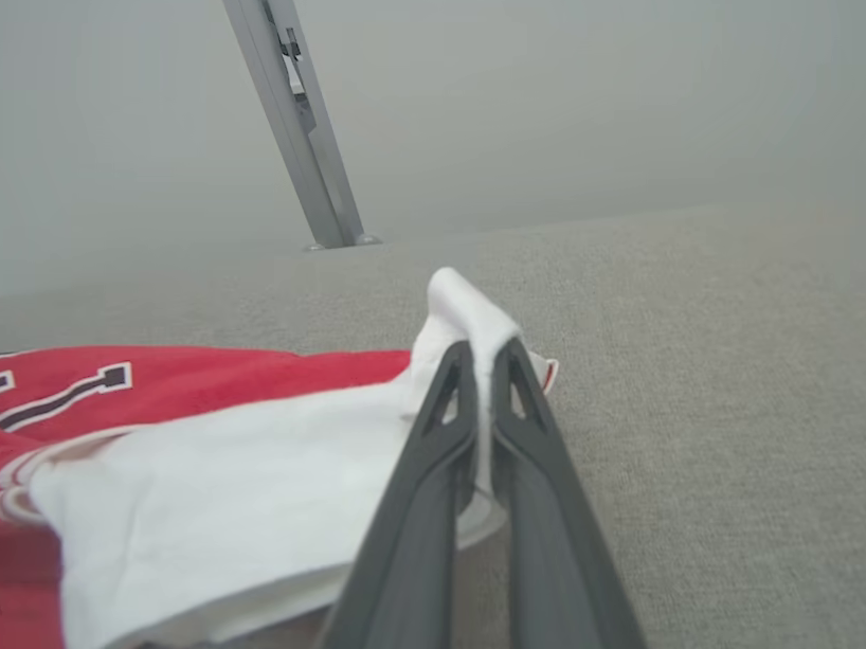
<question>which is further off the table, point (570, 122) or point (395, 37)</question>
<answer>point (395, 37)</answer>
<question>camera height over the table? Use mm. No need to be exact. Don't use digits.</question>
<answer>one hundred sixty-six millimetres</answer>
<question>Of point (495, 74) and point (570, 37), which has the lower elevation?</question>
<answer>point (495, 74)</answer>
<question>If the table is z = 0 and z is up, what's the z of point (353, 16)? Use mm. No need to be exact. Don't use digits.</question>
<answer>one hundred forty-one millimetres</answer>
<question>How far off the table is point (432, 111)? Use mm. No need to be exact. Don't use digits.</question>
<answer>thirty-one millimetres</answer>
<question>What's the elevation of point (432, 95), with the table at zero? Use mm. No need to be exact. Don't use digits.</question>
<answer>forty-nine millimetres</answer>
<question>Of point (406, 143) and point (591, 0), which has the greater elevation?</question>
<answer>point (591, 0)</answer>
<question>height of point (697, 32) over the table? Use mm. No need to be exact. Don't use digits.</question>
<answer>eighty-four millimetres</answer>
